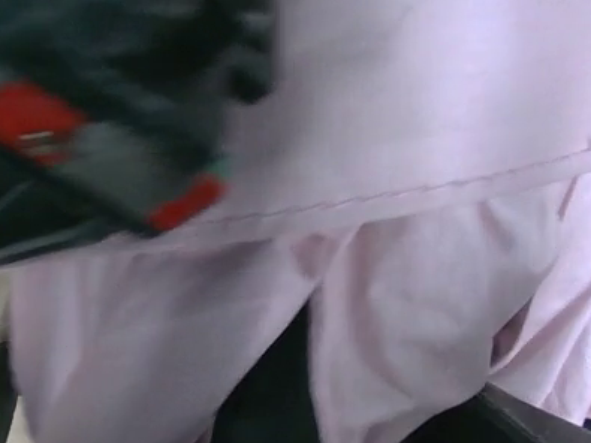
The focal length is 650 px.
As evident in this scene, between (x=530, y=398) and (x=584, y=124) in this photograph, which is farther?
(x=530, y=398)

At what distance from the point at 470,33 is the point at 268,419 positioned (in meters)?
0.057

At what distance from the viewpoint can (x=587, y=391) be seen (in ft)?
0.396

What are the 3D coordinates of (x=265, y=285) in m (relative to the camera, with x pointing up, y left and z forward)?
(-0.008, 0.004, 0.080)

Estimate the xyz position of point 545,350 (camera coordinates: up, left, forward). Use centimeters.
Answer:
(-2.2, -4.2, 11.2)

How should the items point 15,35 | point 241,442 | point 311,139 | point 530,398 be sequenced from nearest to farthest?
point 15,35
point 311,139
point 241,442
point 530,398

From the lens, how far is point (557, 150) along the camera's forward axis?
0.262 feet

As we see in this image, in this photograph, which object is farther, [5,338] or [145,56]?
[5,338]

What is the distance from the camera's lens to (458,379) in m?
0.093

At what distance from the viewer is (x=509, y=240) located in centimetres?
8.6

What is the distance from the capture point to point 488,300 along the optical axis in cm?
8.8

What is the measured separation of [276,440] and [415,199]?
0.135 ft

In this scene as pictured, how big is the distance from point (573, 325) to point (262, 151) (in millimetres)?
69

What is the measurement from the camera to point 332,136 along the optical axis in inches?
2.83

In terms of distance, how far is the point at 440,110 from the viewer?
2.88 inches

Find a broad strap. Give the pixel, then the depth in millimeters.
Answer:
[497,84], 74 millimeters

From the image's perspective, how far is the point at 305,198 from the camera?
74 millimetres
